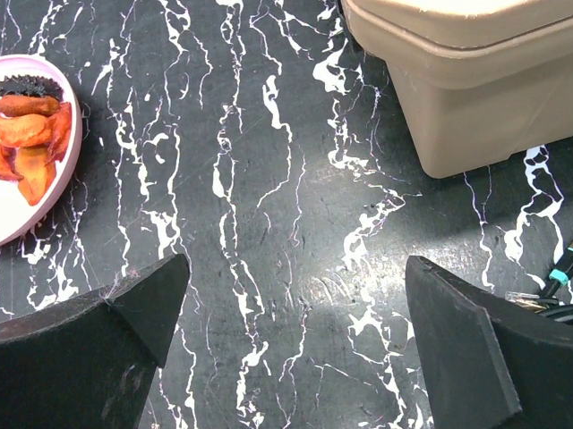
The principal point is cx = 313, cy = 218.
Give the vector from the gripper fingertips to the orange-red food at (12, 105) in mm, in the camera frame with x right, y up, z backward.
(-269, 123, -205)
